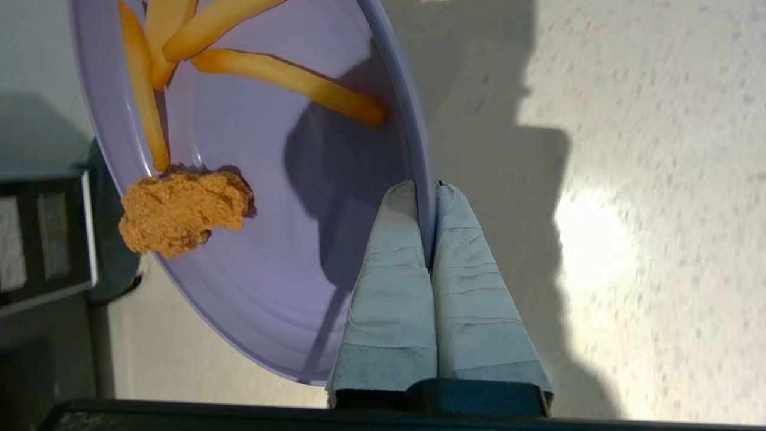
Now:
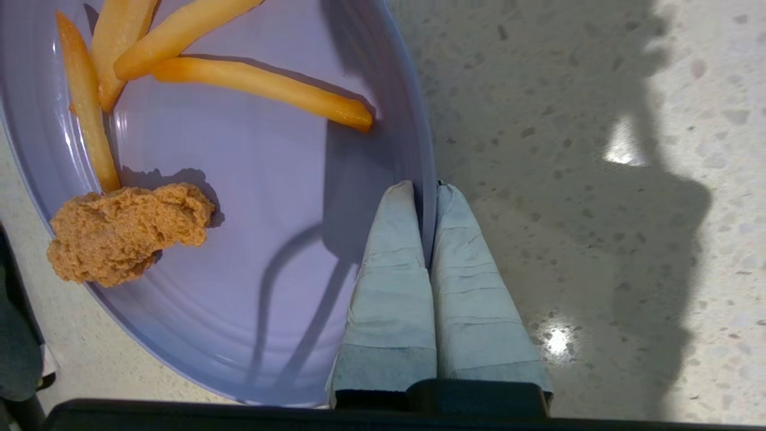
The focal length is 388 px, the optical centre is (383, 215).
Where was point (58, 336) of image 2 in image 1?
hidden
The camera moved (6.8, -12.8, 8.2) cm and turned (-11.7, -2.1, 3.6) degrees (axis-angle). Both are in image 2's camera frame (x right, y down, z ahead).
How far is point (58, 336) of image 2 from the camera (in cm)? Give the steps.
Same point in image 1: hidden, so can't triangulate
Depth by eye ≈ 23.7 cm
